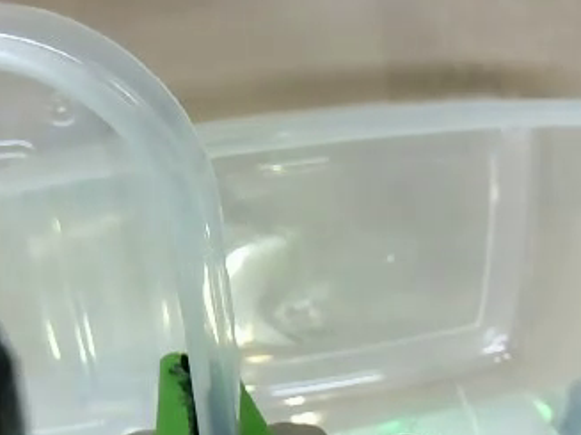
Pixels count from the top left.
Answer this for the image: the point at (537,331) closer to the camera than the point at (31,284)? No.
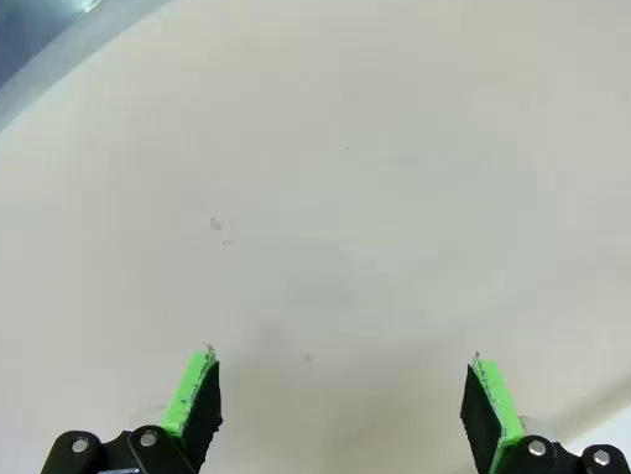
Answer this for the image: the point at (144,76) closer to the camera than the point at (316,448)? No.
